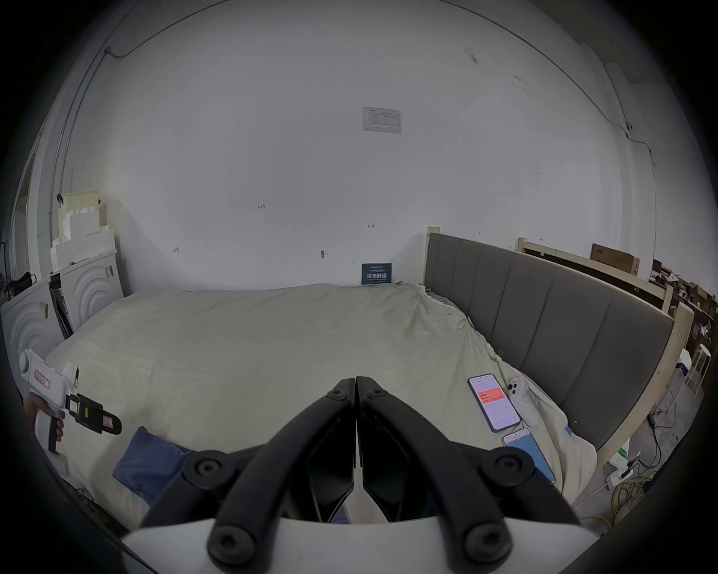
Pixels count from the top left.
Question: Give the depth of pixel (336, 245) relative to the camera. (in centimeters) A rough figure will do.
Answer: The camera is 117 centimeters from pixel (336, 245).

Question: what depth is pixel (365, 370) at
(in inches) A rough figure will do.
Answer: Estimated at 21 inches.

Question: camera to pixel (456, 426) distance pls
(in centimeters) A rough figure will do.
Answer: It's about 35 centimeters away.

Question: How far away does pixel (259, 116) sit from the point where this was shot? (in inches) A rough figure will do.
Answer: Somewhere near 34 inches.

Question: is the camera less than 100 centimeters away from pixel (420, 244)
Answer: No.

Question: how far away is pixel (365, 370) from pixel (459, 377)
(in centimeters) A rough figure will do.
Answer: I get 25 centimeters.

